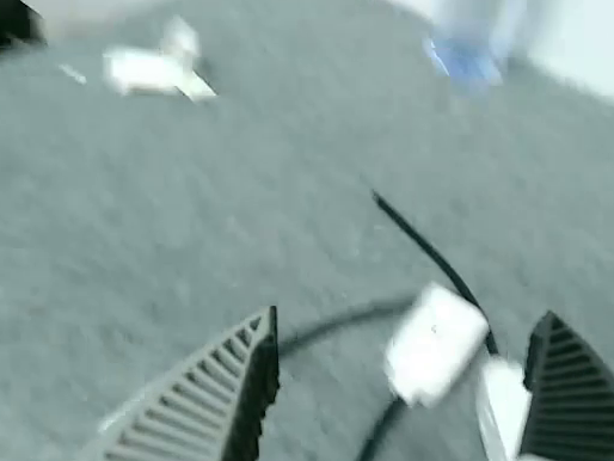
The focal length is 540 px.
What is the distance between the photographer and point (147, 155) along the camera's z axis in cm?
31.4

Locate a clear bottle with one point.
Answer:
(479, 14)

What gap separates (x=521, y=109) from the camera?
36.4 cm

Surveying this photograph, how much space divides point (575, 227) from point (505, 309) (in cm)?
7.7

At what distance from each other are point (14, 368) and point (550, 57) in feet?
1.281

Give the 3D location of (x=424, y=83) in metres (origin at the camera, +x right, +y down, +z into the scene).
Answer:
(0.082, -0.103, 0.373)

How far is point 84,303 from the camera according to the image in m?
0.256

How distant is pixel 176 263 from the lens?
0.272 meters

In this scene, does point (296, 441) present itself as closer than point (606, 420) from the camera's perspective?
No

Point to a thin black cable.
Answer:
(422, 245)

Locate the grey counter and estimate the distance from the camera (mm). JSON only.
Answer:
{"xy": [194, 207], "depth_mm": 293}

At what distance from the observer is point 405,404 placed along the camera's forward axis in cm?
23.6

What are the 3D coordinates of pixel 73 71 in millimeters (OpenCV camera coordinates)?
(-149, -102, 353)

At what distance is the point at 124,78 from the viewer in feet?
1.155

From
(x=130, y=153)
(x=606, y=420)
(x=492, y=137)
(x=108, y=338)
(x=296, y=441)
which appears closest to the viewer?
(x=606, y=420)

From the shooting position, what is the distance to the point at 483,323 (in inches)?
9.84

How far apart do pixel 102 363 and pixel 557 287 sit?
0.743 ft

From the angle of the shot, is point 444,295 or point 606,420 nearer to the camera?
point 606,420

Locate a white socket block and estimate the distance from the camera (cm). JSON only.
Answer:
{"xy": [434, 343], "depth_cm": 24.3}

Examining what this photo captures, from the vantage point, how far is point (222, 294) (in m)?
0.263

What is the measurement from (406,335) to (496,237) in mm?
90
